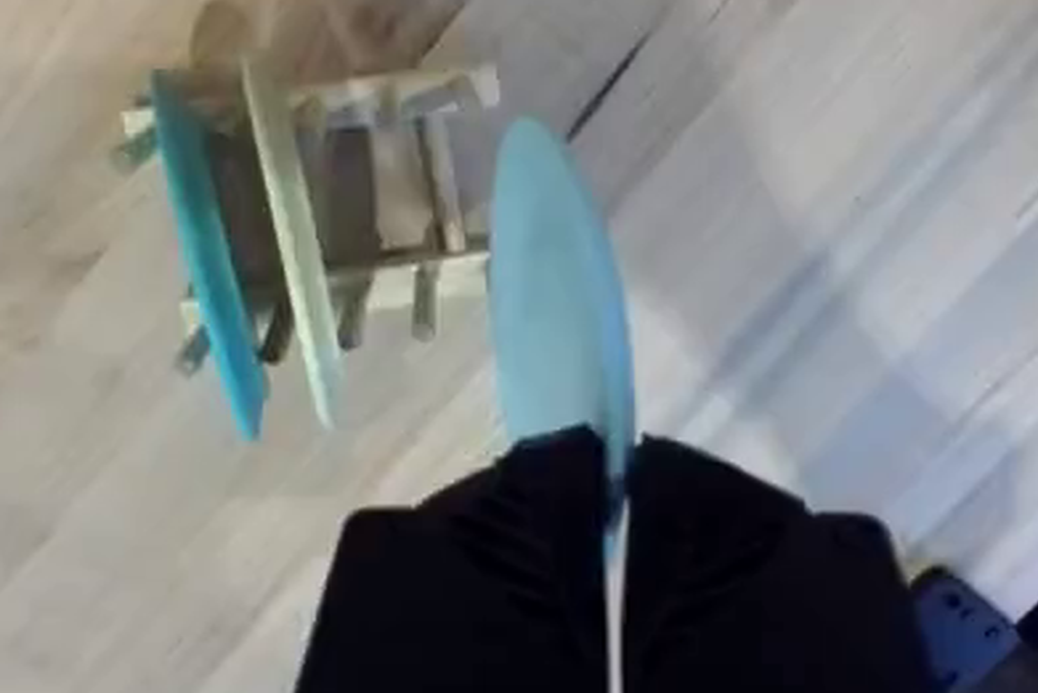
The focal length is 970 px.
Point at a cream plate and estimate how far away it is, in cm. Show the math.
Pixel: (288, 237)
Edges: (262, 70), (333, 424)
Span in pixels = √((333 − 262)² + (424 − 70)²) = 361 px
Actual span ≈ 9.9 cm
Depth = focal length × actual span ÷ span in pixels = 970 × 9.9 ÷ 361 = 26.6 cm
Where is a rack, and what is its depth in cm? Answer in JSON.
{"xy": [380, 213], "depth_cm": 36.5}
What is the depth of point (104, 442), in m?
0.380
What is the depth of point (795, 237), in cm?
40.1
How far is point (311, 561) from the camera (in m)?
0.417
